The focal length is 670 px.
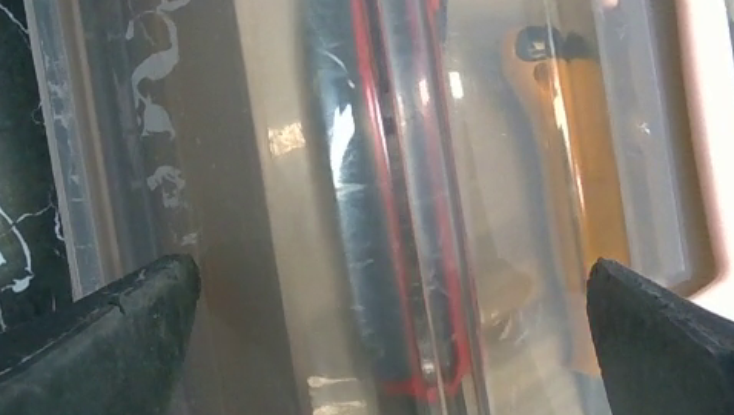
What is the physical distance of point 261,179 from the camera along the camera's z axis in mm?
137

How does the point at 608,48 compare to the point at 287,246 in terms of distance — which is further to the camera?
the point at 608,48

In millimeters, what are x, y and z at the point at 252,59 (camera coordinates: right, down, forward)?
(-23, -30, 136)

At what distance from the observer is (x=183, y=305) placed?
0.143m

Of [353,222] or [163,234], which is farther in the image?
[163,234]

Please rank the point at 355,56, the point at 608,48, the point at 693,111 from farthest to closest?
the point at 693,111
the point at 608,48
the point at 355,56

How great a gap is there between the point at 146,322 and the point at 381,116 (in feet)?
0.195

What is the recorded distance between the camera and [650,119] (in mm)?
167

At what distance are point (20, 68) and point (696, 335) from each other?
283mm

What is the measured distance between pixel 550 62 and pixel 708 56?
0.181 feet

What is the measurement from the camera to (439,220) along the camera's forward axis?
0.139 m

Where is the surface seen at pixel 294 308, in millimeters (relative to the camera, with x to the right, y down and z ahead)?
(-15, 21, 138)

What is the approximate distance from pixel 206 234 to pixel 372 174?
0.044 meters

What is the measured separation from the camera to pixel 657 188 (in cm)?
16.7

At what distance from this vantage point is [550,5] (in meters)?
0.164

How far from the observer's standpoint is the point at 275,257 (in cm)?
13.8

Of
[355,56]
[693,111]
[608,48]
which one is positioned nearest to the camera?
[355,56]

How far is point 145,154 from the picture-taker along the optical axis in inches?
6.68

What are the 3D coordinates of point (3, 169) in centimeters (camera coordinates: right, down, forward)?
(-15.0, -1.6, 28.0)

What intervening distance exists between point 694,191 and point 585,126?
4.5 cm

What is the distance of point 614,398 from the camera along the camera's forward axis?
129 mm

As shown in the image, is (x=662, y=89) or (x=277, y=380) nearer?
(x=277, y=380)

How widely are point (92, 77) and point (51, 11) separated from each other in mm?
20
